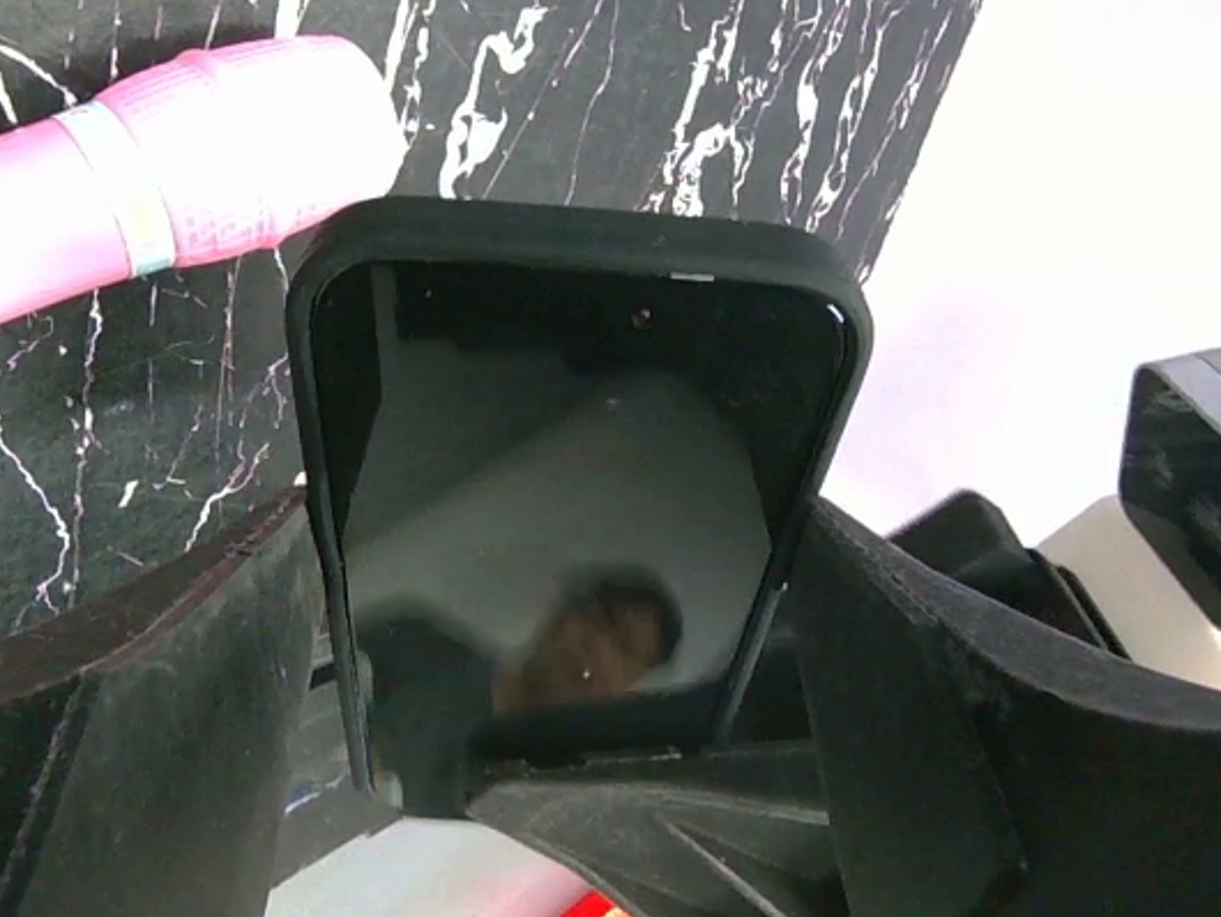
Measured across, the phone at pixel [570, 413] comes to 7.3 cm.
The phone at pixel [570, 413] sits 12.4 cm from the camera.
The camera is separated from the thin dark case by 11.2 cm.
